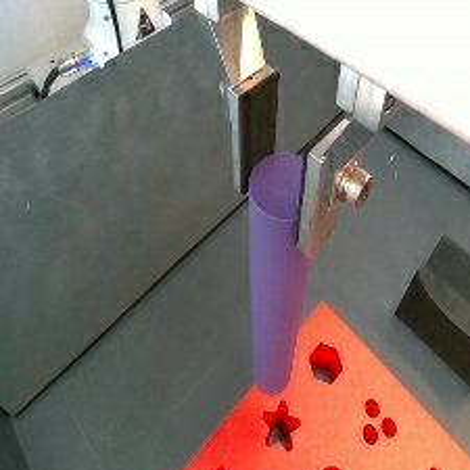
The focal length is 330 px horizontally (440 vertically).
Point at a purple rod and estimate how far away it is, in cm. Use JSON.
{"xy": [278, 272], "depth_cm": 16.8}
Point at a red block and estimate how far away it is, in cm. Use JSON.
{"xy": [343, 420], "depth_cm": 32.2}
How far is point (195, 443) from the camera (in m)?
0.360
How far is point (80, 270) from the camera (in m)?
0.393
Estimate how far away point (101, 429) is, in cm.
36.6
